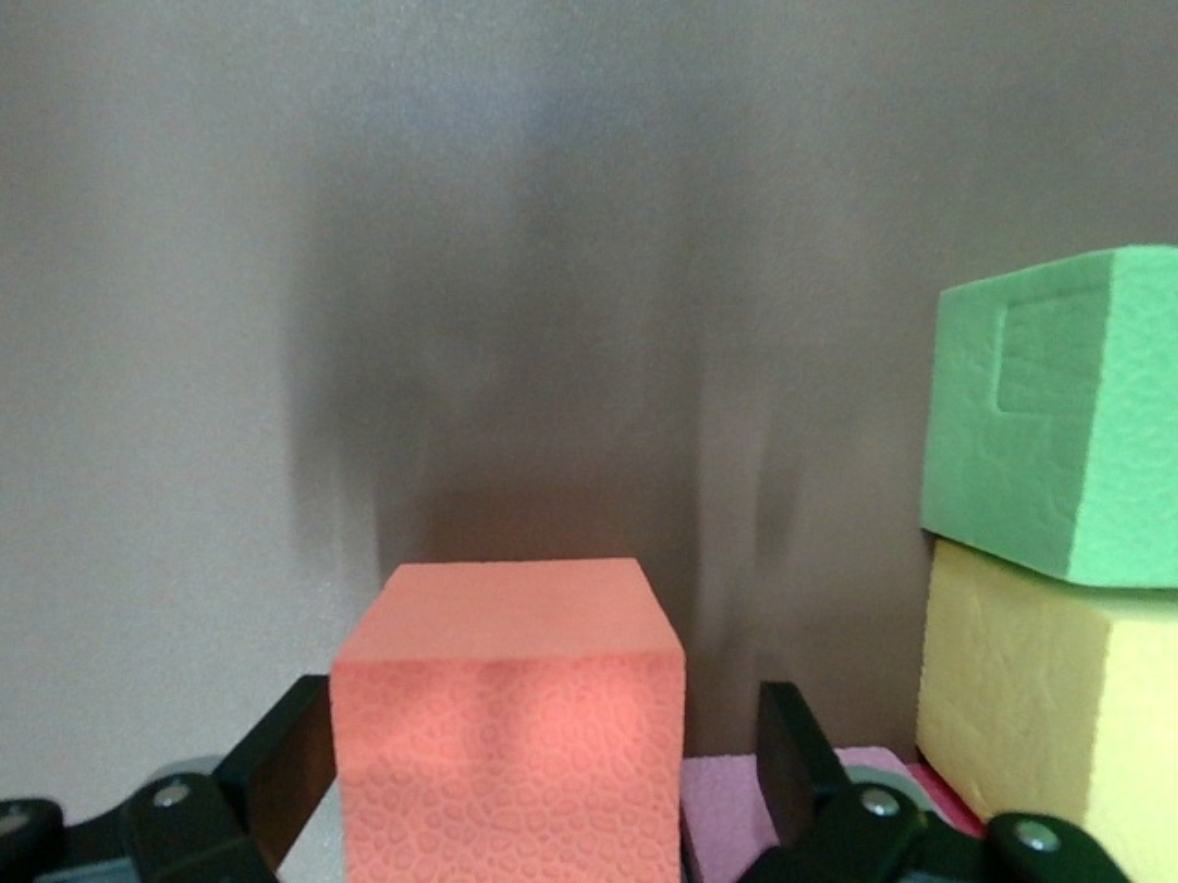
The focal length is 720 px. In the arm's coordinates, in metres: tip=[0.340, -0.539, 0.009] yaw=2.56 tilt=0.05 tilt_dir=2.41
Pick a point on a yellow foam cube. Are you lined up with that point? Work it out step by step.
Yellow foam cube: at (1050, 681)
Going straight down, the gripper lands at: (549, 718)
Gap right in the image ≈ 0.099 m
Gap up in the image ≈ 0.017 m
Image right, in the arm's axes = (cos(yaw), sin(yaw)) = (cos(2.56), sin(2.56)) = (-0.836, 0.549)
Image up, in the arm's axes = (-sin(yaw), cos(yaw)) = (-0.549, -0.836)
Move = gap right × image right + gap up × image up = 0.099 × (-0.836, 0.549) + 0.017 × (-0.549, -0.836) = (-0.092, 0.040) m
Target = tip + move = (0.340, -0.539) + (-0.092, 0.040) = (0.248, -0.499) m
Length of the move = √((-0.092)² + 0.040²) = 0.100 m
Lined up (within 0.02 m)? 0.100 ≥ 0.02, so no
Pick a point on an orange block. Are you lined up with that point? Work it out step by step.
Orange block: at (508, 694)
Going straight down, the gripper lands at: (549, 718)
Gap right in the image ≈ -0.005 m
Gap up in the image ≈ 0.026 m
Image right, in the arm's axes = (cos(yaw), sin(yaw)) = (cos(2.56), sin(2.56)) = (-0.836, 0.549)
Image up, in the arm's axes = (-sin(yaw), cos(yaw)) = (-0.549, -0.836)
Move = gap right × image right + gap up × image up = -0.005 × (-0.836, 0.549) + 0.026 × (-0.549, -0.836) = (-0.010, -0.024) m
Target = tip + move = (0.340, -0.539) + (-0.010, -0.024) = (0.330, -0.563) m
Length of the move = √((-0.010)² + (-0.024)²) = 0.026 m
Lined up (within 0.02 m)? 0.026 ≥ 0.02, so no
